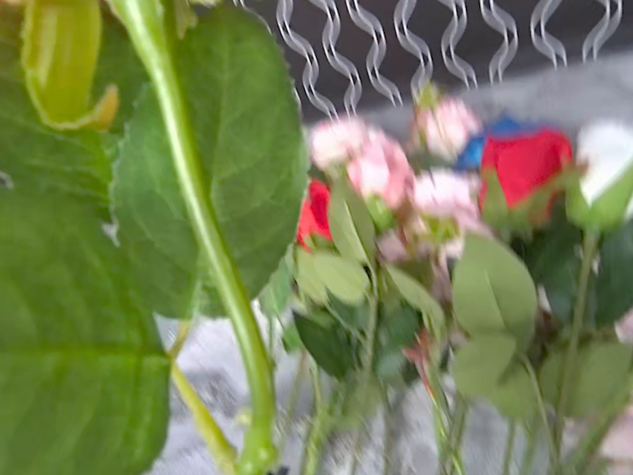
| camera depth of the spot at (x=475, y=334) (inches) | 11.0 |
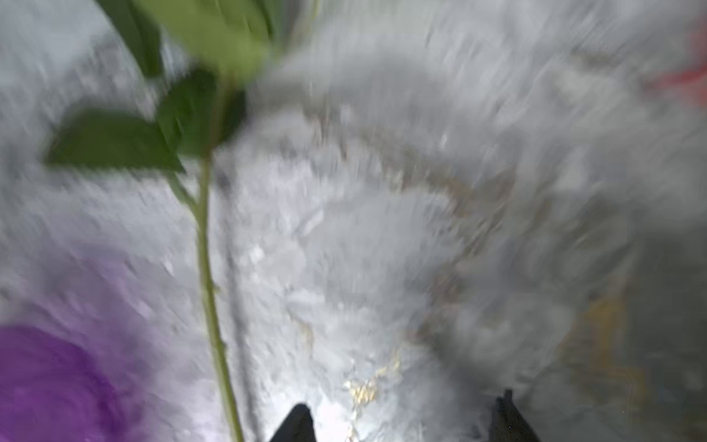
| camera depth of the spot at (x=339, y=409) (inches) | 5.5 |
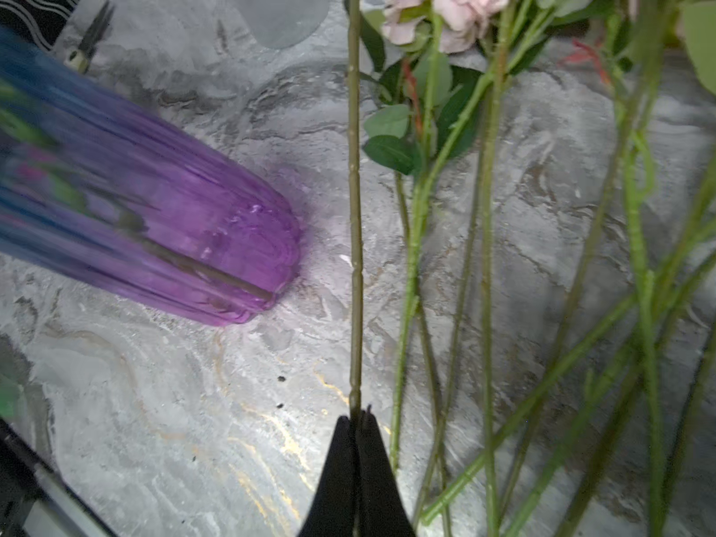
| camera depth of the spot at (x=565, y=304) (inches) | 7.2 |
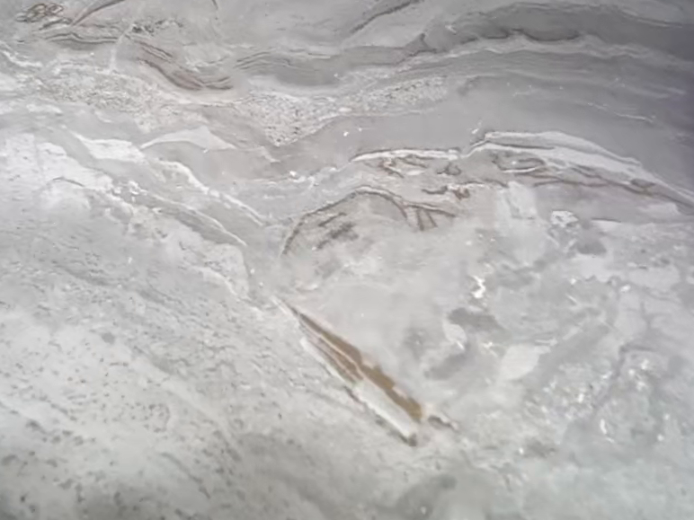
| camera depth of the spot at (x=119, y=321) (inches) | 7.1 |
